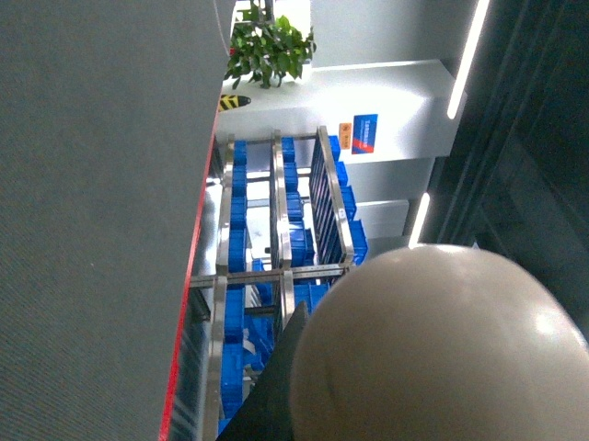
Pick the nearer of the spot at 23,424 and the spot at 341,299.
The spot at 341,299.

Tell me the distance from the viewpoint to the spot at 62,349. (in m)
Around 0.248 m.

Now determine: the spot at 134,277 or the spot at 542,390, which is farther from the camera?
The spot at 134,277.

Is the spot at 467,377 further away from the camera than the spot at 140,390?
No.

